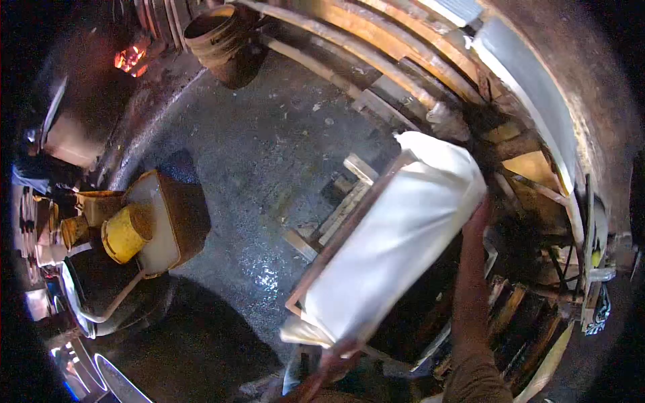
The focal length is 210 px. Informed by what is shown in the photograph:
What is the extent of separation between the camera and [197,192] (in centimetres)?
111.4

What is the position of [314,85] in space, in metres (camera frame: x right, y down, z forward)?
(-0.101, -0.767, 1.189)

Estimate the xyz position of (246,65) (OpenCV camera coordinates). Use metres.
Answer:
(-0.575, -0.957, 1.115)

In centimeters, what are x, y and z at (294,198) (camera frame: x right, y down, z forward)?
(-20.0, -2.8, 115.8)

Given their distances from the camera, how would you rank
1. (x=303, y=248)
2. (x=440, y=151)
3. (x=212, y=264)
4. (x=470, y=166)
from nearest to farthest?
1. (x=470, y=166)
2. (x=440, y=151)
3. (x=303, y=248)
4. (x=212, y=264)

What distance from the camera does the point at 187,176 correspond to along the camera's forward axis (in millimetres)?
1118

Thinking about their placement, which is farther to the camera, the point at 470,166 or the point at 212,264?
the point at 212,264

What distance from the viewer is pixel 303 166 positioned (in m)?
1.171

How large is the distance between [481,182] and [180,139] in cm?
164.6

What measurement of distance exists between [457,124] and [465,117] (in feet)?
0.200

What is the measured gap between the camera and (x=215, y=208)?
1.107 metres

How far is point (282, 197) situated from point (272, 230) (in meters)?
0.193

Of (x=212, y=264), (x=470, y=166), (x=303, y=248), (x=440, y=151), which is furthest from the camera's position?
(x=212, y=264)

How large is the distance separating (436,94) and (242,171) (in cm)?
125.2

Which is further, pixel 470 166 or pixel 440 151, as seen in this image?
pixel 440 151

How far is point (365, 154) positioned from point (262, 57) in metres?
1.012

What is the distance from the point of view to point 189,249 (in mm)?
1082

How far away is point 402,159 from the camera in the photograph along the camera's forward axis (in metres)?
0.581

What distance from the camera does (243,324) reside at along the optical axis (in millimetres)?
1084

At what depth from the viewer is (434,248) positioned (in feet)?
1.478

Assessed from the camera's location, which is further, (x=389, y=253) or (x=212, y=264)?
(x=212, y=264)

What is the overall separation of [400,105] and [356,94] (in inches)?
8.87

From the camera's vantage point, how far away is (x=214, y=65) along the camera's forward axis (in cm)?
113.4
